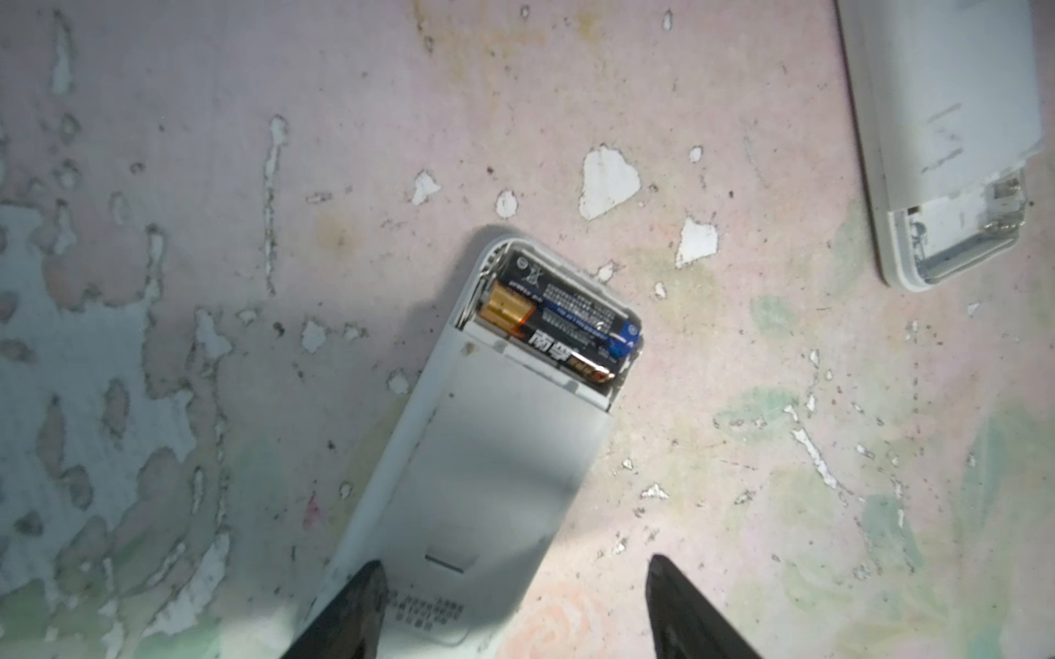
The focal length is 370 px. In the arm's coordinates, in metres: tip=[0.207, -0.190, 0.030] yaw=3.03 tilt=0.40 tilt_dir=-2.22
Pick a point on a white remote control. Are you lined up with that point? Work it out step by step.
White remote control: at (491, 457)
Going straight down, the gripper lands at: (504, 554)
Offset right in the picture ≈ -0.003 m
Offset up in the picture ≈ 0.026 m
Picture right, in the arm's axes = (cos(yaw), sin(yaw)) = (cos(3.03), sin(3.03)) = (-0.994, 0.111)
Picture up, in the arm's axes = (-sin(yaw), cos(yaw)) = (-0.111, -0.994)
Move = offset right * picture right + offset up * picture up = -0.003 * (-0.994, 0.111) + 0.026 * (-0.111, -0.994) = (0.000, -0.026) m
New position = tip + move = (0.207, -0.190) + (0.000, -0.026) = (0.207, -0.216) m
Distance to move = sqrt(0.000^2 + (-0.026)^2) = 0.026 m
Lined up (within 0.02 m)? 0.026 >= 0.02, so no
